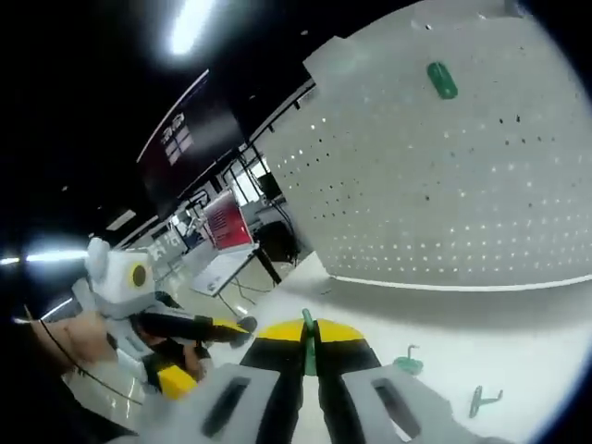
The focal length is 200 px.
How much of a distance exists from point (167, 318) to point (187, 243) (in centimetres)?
524.9

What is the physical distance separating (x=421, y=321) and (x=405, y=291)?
8.3cm

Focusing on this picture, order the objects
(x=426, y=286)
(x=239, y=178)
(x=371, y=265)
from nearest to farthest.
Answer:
1. (x=426, y=286)
2. (x=371, y=265)
3. (x=239, y=178)

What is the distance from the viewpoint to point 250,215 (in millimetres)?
3757

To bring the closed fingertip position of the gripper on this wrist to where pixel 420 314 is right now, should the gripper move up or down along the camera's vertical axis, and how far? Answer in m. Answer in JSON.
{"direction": "down", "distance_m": 0.092}

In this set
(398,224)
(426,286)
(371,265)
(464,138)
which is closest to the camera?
(464,138)

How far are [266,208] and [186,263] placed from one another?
2642mm

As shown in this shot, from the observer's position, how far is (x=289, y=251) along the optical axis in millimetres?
2681

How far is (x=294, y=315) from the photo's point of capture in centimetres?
43.7

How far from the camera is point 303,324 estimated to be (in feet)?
0.33

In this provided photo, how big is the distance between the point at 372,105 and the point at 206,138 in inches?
22.20

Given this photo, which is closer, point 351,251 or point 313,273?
point 351,251

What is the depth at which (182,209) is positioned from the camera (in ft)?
16.54

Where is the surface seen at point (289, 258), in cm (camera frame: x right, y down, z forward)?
(-25.4, 42.8, 266.3)

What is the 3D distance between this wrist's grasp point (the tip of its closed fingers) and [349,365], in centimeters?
6.9

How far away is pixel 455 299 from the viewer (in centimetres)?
24.6

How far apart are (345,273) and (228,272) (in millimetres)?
413

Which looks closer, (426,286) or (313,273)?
(426,286)

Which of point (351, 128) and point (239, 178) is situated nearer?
point (351, 128)

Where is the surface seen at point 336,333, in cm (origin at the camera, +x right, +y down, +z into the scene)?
(1.4, 5.3, 8.6)

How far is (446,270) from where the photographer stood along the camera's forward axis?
25.9cm

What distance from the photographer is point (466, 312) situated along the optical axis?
211mm

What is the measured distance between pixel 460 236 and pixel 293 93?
432.7 cm

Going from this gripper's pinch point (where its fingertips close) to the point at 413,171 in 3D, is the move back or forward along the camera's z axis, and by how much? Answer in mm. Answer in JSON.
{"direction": "forward", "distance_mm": 94}

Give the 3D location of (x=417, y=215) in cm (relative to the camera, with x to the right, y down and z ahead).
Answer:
(15.9, -1.6, 25.2)

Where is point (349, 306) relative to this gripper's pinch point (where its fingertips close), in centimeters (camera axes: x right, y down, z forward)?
(7.6, 11.1, 25.4)

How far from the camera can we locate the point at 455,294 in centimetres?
25.3
